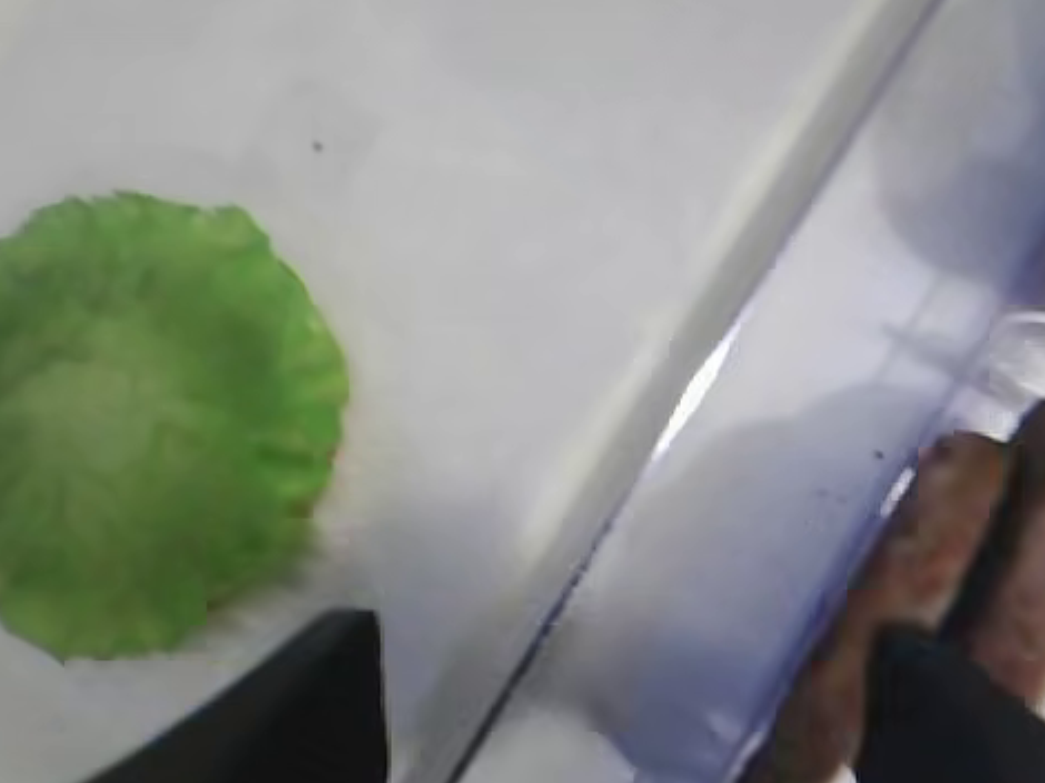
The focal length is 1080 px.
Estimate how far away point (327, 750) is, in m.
0.101
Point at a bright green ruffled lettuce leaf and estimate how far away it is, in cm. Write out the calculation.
Location: (136, 372)
Edge pixels: (135, 194), (135, 652)
Size in pixels = 652 - 194 = 458 px
Actual size ≈ 11.4 cm
Distance from the camera = focal length · actual size / size in pixels = 1080 · 11.4 / 458 = 26.9 cm
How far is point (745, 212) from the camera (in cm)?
27.9
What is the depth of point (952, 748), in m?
0.094
